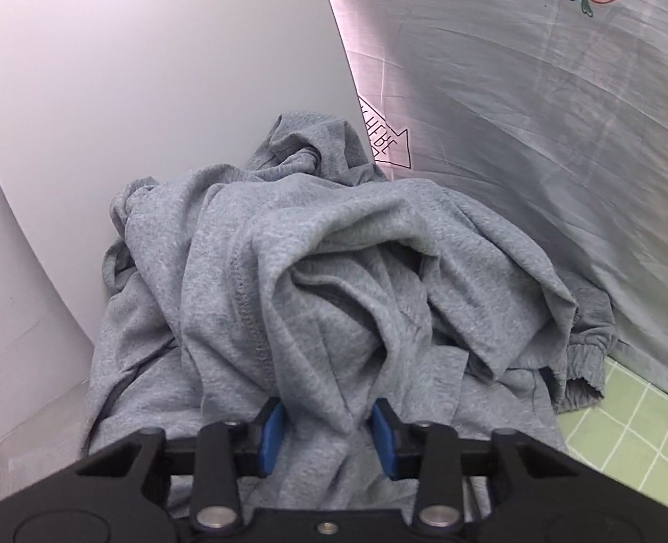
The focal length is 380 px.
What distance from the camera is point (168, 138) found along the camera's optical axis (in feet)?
1.074

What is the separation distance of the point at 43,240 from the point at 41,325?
5.05 inches

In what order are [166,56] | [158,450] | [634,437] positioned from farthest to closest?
[166,56] > [634,437] > [158,450]

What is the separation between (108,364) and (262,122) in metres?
0.285

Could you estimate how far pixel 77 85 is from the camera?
258 millimetres

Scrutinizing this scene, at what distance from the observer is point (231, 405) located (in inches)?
5.40

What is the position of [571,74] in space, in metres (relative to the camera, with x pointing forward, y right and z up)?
(0.237, 0.194, 0.169)

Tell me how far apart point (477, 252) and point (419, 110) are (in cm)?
26.9

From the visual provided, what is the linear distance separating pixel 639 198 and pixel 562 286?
0.411ft

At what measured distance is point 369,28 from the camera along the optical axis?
397mm

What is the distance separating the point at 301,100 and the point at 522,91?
0.237m

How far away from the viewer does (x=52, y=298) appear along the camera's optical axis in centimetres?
33.8

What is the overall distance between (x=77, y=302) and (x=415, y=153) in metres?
0.425

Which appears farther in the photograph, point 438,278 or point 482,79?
point 482,79

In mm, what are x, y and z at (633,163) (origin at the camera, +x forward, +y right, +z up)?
(222, 235, 93)

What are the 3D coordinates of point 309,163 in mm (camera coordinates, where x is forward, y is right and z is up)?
(335, -22, 99)

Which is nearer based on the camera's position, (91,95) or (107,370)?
(107,370)

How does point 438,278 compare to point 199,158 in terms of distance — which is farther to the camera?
point 199,158

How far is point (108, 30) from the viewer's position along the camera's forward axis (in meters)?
0.258

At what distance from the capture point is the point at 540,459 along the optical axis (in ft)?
0.224

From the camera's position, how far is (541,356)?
0.745 feet

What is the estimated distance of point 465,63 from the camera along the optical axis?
0.331 metres

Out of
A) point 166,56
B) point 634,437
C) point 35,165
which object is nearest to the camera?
point 634,437
